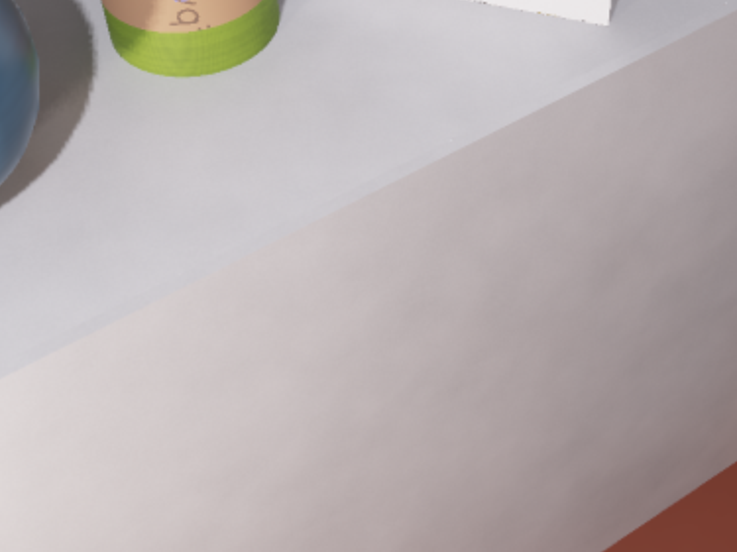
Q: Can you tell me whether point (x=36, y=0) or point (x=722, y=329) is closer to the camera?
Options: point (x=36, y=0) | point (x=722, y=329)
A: point (x=36, y=0)
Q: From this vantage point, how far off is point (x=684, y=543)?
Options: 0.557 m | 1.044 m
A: 0.557 m
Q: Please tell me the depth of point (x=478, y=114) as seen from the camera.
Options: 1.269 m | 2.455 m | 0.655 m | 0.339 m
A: 0.339 m
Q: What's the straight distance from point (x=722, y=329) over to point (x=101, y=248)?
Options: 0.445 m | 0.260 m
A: 0.260 m
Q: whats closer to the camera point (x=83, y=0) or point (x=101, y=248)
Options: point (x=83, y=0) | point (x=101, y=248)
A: point (x=101, y=248)
